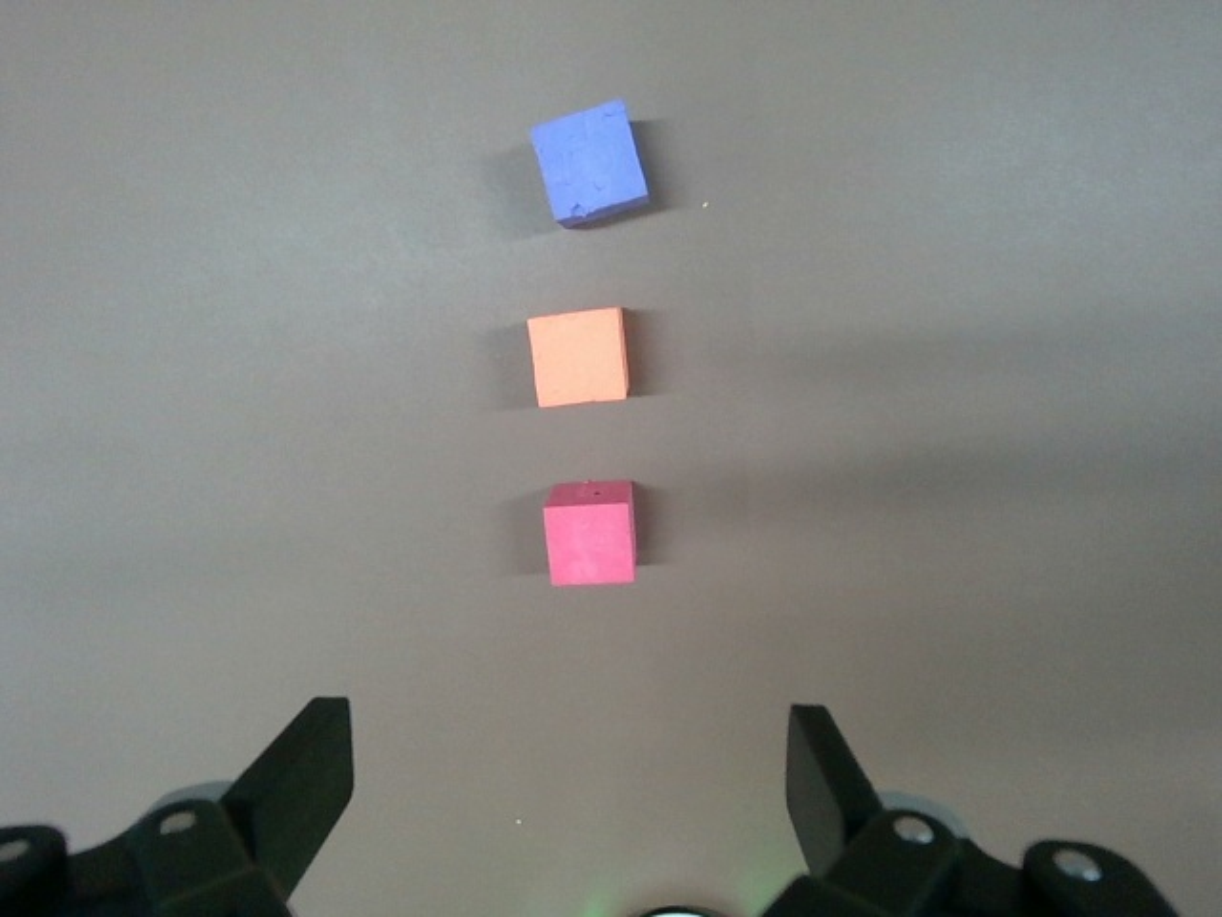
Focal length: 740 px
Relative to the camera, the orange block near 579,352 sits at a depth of 19 in.
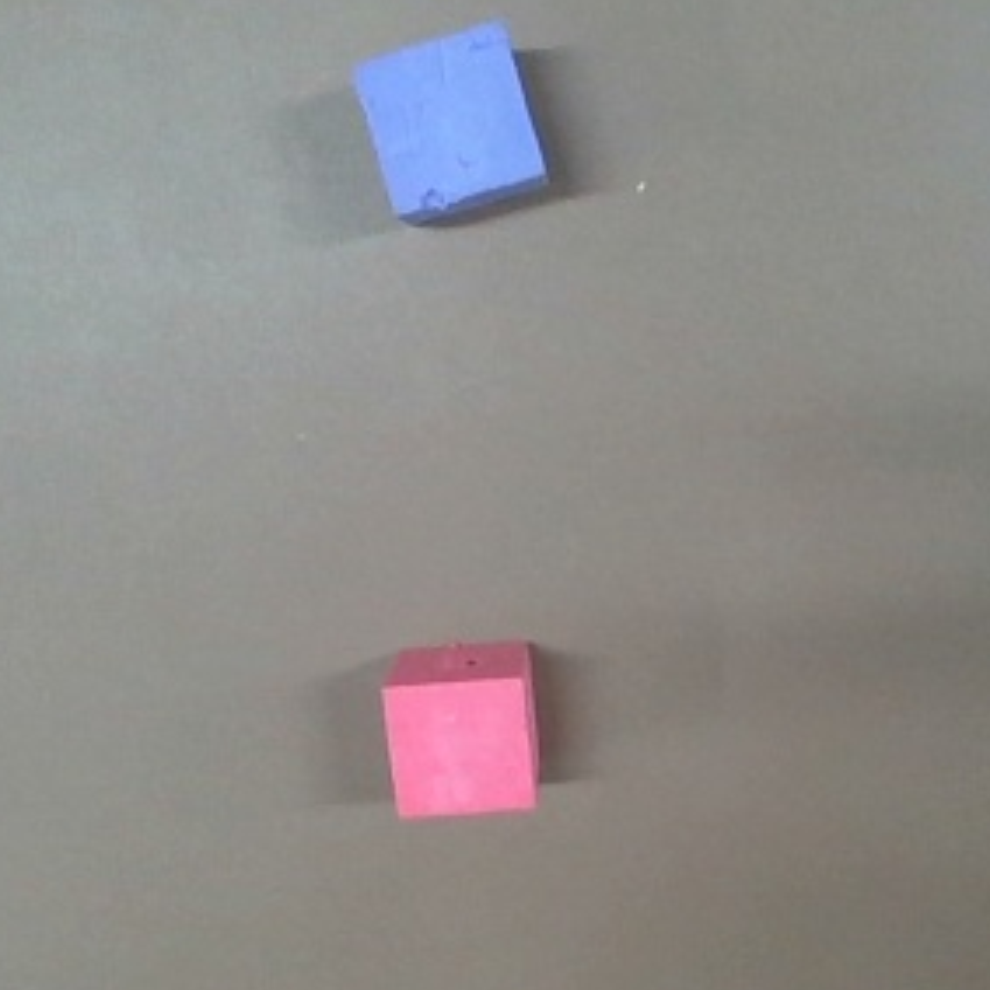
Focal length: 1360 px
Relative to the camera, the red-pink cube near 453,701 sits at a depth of 23 in.
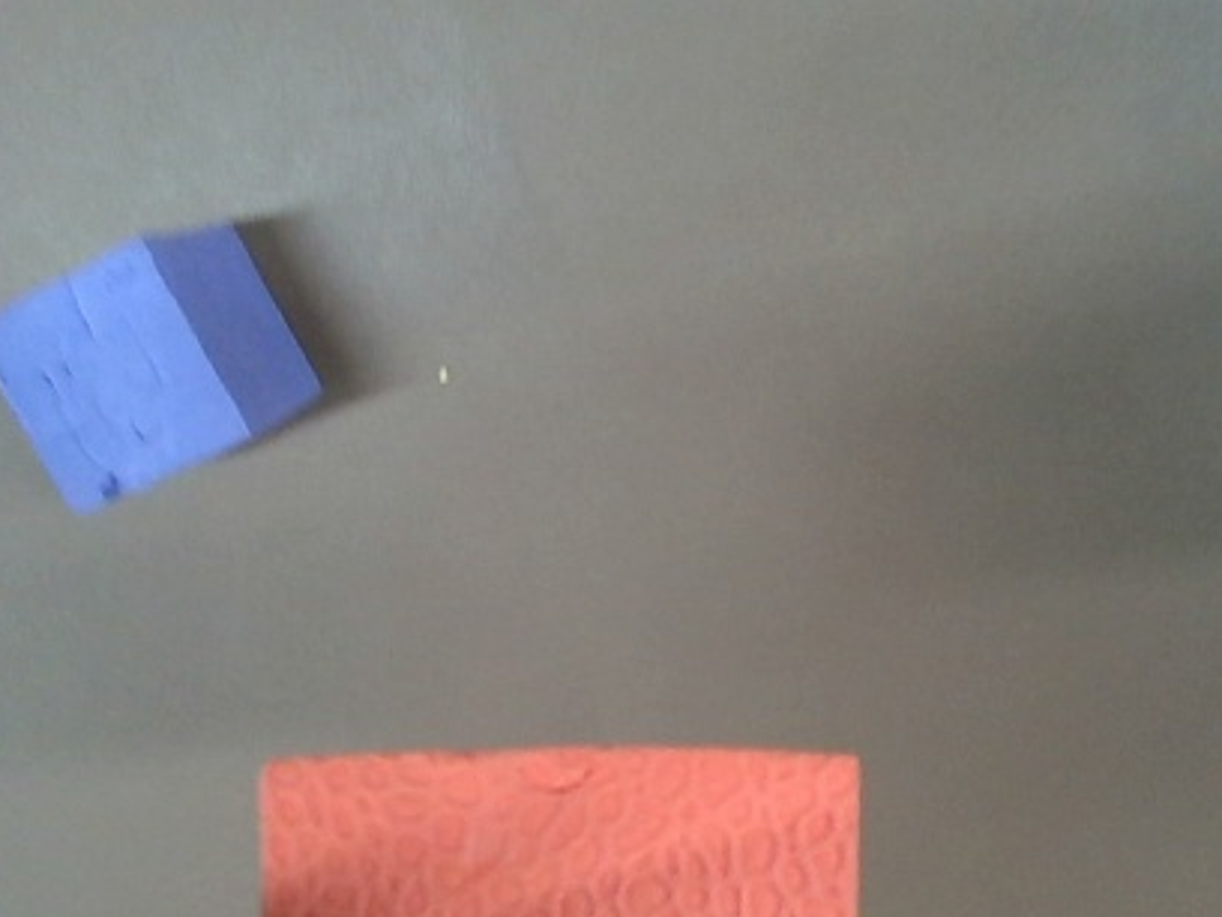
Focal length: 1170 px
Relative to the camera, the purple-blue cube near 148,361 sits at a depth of 12 in.
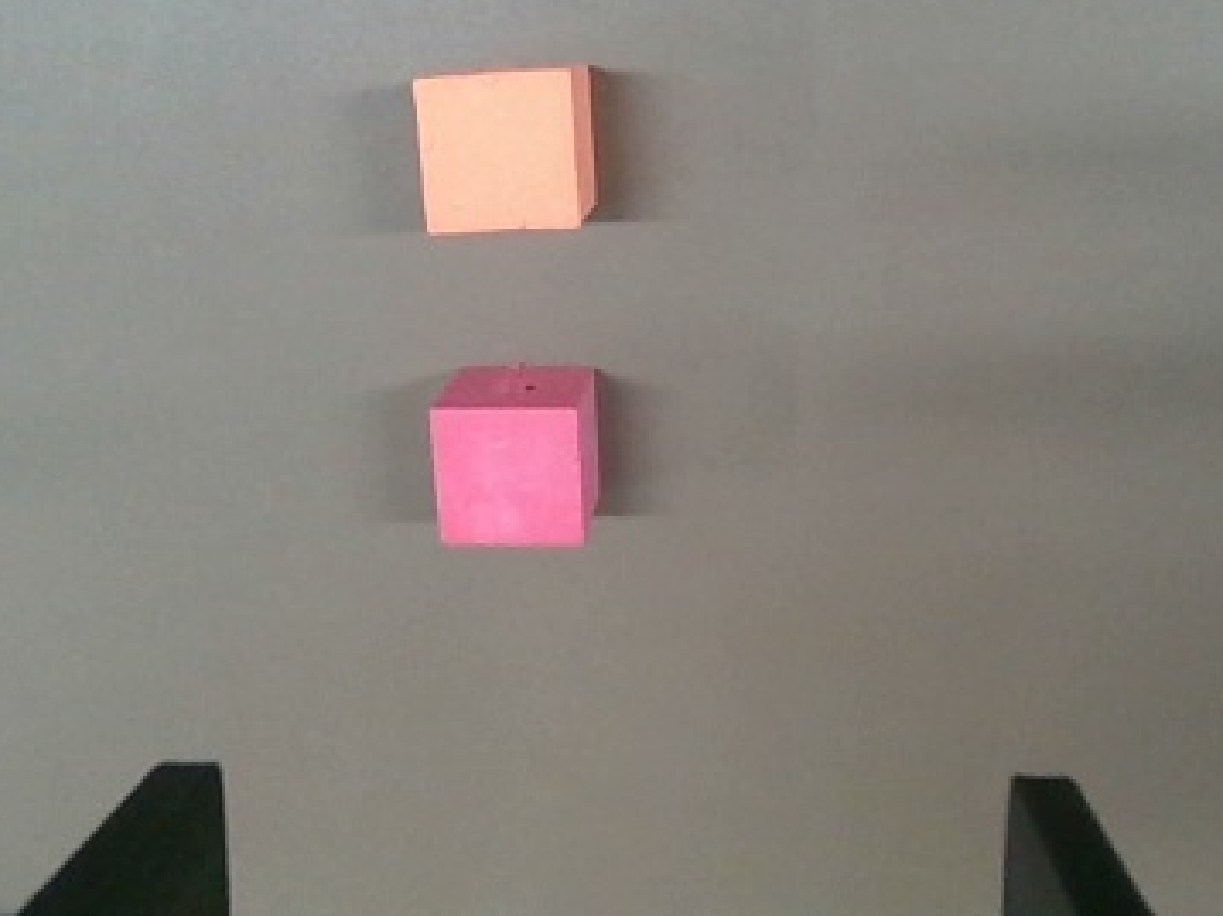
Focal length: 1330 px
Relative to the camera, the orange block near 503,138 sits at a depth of 20 in.
